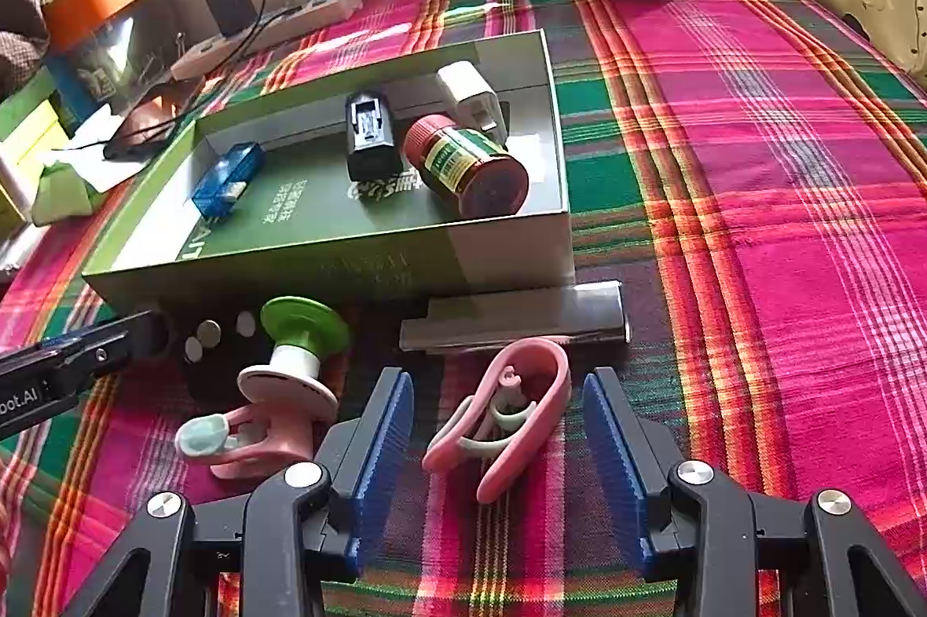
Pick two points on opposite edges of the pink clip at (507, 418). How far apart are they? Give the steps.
Physical size ≈ 2.4 cm
Edge pixels: (474, 393), (542, 445)
Size in the image = √((542 − 474)² + (445 − 393)²) = 86 px
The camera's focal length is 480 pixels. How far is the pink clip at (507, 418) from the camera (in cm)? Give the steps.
Distance = focal length × physical size ÷ size in the image = 480 × 2.4 ÷ 86 = 13.4 cm
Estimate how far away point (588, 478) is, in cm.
12.4
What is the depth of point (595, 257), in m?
0.18
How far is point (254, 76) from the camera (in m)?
0.41
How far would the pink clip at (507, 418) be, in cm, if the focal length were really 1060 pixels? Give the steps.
Distance = focal length × physical size ÷ size in the image = 1060 × 2.4 ÷ 86 = 29.6 cm
